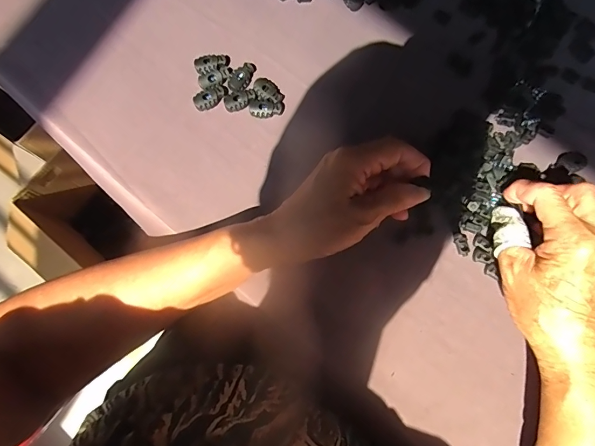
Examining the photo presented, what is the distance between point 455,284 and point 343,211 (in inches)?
5.04

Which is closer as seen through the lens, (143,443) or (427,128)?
(143,443)

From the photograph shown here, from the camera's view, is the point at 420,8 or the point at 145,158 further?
the point at 420,8

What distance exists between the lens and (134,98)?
1.146 ft

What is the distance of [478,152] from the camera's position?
338 mm

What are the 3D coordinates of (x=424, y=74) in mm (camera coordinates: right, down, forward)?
(120, -141, 372)

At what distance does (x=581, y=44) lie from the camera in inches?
14.84

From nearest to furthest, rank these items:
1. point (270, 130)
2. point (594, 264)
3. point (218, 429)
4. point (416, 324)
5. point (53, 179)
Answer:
point (594, 264)
point (218, 429)
point (416, 324)
point (270, 130)
point (53, 179)

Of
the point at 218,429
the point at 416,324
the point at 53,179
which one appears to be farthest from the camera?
the point at 53,179

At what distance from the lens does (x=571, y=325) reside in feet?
0.843

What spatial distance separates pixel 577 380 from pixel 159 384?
1.031ft

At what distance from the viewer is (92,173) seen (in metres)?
0.345

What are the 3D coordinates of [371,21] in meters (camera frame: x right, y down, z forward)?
(0.072, -0.196, 0.382)

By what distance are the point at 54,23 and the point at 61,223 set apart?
0.510m

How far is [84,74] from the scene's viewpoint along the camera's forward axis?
362 millimetres

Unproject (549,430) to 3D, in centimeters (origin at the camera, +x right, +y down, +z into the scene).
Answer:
(16.7, 13.8, 26.0)

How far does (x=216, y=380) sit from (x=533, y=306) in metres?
0.255

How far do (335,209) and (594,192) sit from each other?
0.191 m

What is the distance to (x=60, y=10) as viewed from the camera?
372 mm

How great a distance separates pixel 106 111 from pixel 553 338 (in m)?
0.392

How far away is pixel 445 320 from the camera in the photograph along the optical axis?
0.317 m

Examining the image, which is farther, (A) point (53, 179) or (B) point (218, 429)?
(A) point (53, 179)

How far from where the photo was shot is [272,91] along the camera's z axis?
35.5 centimetres
